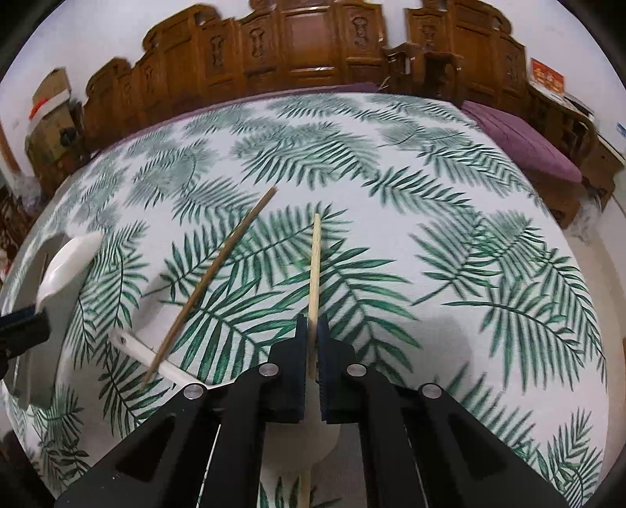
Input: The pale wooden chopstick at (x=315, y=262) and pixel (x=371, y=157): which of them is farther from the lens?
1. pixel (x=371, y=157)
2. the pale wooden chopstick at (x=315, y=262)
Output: 1.
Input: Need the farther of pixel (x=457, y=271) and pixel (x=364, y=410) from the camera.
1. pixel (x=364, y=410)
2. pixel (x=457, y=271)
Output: 2.
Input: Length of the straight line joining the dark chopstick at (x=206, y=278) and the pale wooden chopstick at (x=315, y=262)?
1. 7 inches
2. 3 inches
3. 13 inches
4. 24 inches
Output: 2.
